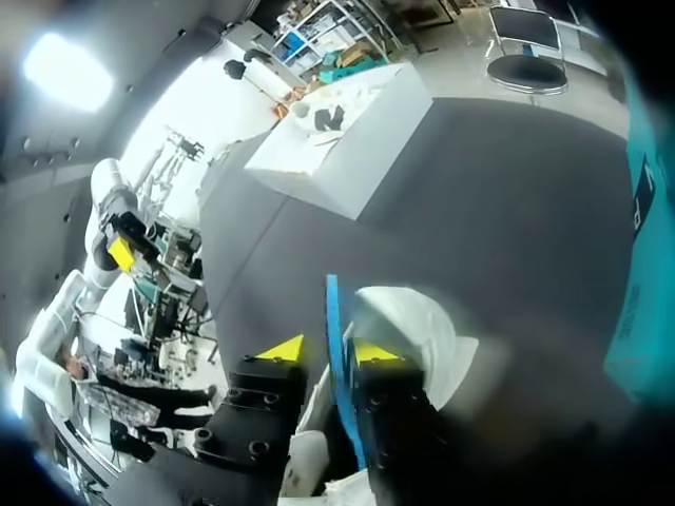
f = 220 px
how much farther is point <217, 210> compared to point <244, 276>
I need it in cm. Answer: 51.4
